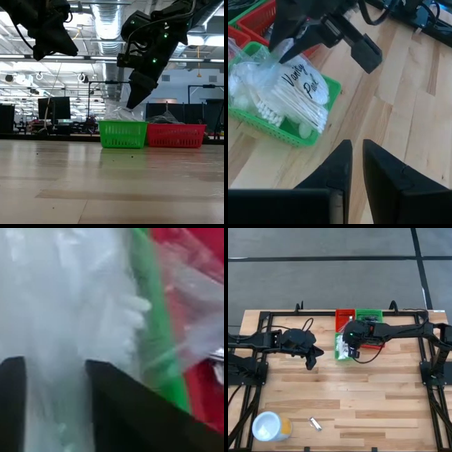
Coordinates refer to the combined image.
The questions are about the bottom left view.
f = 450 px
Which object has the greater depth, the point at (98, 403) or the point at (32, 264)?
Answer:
the point at (32, 264)
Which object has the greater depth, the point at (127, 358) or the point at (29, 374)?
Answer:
the point at (127, 358)
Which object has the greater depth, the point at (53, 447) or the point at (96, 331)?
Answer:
the point at (96, 331)
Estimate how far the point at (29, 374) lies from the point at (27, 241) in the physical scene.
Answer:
about 3.6 cm
